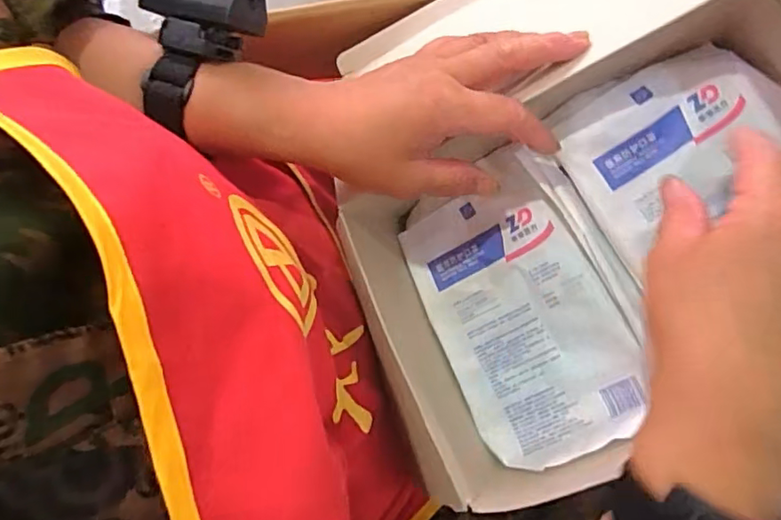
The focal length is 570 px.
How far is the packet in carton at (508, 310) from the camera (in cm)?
38.1
